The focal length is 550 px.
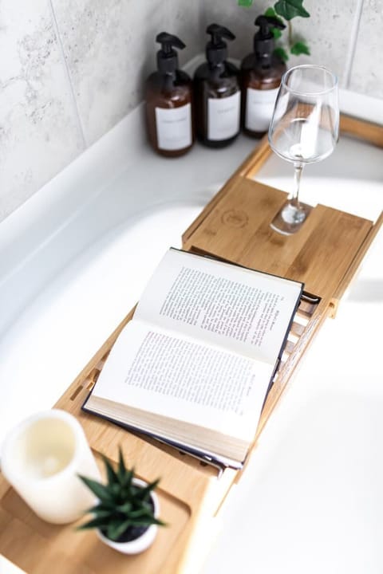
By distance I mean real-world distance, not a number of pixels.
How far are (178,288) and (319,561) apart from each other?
0.38 metres

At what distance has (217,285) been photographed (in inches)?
30.6

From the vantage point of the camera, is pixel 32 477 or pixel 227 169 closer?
pixel 32 477

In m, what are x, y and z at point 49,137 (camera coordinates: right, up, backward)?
(-0.23, 0.24, -0.90)

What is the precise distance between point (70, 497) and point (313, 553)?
0.31m

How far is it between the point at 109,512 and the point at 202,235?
0.48 meters

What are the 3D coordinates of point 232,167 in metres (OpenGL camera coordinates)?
(0.08, 0.23, -1.07)

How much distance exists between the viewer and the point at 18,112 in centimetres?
82

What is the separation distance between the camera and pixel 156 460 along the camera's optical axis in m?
0.63

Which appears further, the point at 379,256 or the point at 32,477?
the point at 379,256

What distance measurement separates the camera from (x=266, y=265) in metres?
0.83

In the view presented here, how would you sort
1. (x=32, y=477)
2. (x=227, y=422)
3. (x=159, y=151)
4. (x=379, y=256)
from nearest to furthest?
1. (x=32, y=477)
2. (x=227, y=422)
3. (x=379, y=256)
4. (x=159, y=151)

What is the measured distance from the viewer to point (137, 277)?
36.0 inches

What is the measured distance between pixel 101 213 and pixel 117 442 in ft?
1.61

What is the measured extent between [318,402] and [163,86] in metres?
0.59

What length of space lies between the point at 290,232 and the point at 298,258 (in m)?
0.06

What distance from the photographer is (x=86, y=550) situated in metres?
0.57

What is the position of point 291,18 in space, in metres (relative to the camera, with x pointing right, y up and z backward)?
(0.17, 0.46, -0.96)

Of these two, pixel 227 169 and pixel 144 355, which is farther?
pixel 227 169

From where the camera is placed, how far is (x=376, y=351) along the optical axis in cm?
82

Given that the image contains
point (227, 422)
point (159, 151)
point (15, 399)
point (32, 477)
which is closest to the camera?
point (32, 477)

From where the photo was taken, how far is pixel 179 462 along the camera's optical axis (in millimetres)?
630

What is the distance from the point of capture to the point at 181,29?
1081mm
